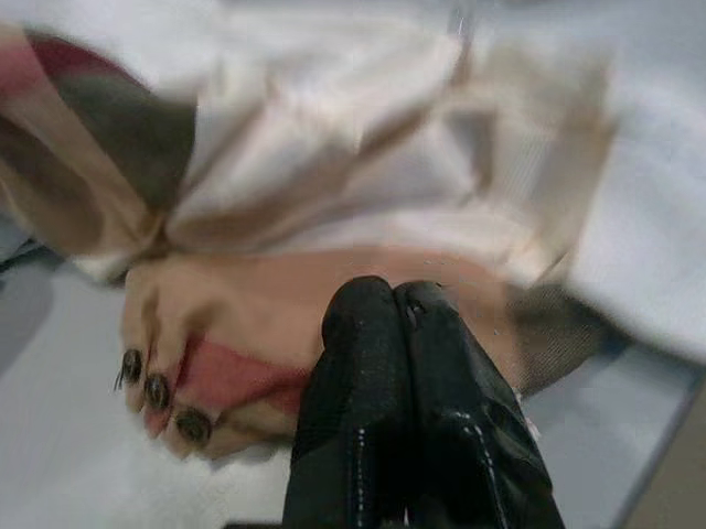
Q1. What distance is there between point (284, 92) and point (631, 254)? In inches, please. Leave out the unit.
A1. 5.1

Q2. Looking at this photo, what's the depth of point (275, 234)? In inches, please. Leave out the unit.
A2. 6.0

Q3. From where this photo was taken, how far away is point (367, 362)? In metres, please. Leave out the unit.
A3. 0.066

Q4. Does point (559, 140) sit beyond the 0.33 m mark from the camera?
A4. nope

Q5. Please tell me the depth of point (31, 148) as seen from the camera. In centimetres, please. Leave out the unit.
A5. 13.9

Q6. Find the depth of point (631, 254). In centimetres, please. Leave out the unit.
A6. 11.5

